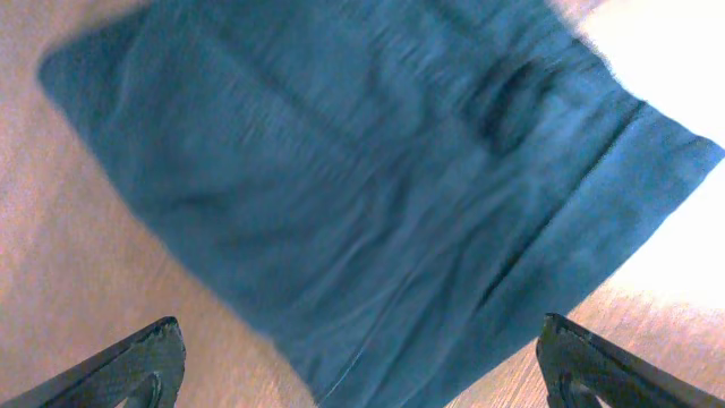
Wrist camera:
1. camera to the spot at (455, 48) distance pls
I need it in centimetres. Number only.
21.9
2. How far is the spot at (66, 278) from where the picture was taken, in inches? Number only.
10.2
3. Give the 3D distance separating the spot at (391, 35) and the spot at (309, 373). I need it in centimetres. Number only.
21.3
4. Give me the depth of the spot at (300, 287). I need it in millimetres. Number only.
228
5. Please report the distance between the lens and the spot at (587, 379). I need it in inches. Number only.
3.0
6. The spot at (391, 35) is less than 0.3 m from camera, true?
Yes
